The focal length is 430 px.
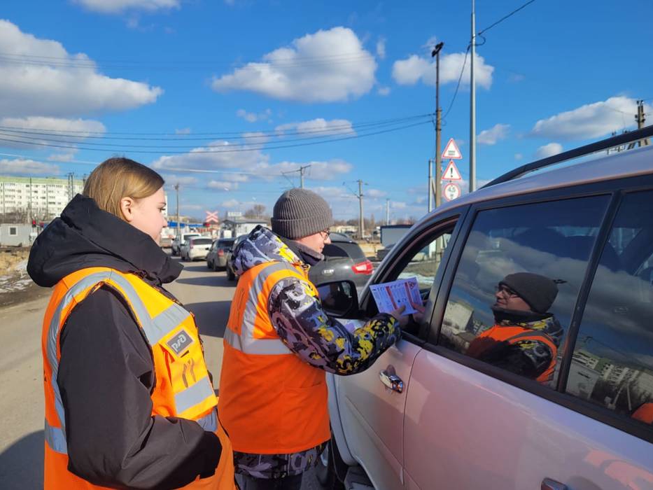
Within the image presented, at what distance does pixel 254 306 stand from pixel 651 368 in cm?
131

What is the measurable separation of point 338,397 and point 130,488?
1.69m

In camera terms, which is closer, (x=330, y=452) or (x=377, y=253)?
(x=330, y=452)

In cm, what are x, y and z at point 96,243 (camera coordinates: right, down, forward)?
(-69, -1, 129)

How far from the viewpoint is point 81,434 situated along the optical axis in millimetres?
1050

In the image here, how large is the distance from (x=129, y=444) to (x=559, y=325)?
1.24 m

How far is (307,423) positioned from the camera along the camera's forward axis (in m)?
1.88

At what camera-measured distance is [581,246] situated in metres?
1.26

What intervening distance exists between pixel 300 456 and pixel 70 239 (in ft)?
4.29

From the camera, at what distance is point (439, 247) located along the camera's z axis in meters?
8.11

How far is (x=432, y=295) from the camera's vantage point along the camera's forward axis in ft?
6.27

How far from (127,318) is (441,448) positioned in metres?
1.11

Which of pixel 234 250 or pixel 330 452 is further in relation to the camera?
pixel 330 452

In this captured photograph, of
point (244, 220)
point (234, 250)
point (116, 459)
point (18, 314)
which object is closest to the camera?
point (116, 459)

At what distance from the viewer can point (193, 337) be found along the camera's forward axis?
1364mm

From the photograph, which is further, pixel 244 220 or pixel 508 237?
pixel 244 220

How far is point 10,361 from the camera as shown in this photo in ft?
20.3

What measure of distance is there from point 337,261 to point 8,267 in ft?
69.8

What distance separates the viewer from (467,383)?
4.68 ft

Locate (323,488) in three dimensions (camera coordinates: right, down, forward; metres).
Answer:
(-0.02, 1.71, 3.01)

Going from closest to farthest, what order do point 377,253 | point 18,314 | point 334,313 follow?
point 334,313 < point 377,253 < point 18,314

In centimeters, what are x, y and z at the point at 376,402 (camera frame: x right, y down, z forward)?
(24, 76, 207)

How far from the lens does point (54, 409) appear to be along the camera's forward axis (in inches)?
47.5
